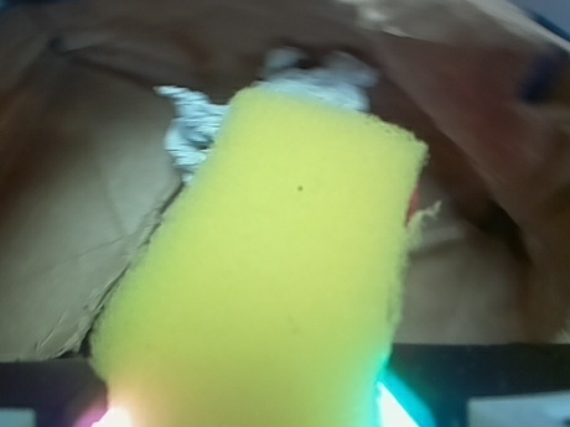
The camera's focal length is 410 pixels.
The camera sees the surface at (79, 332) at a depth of 6.6in.
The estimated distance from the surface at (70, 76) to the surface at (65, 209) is 2.7in.
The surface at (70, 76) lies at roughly 7.6in from the camera.
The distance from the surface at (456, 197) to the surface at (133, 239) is 5.7in.
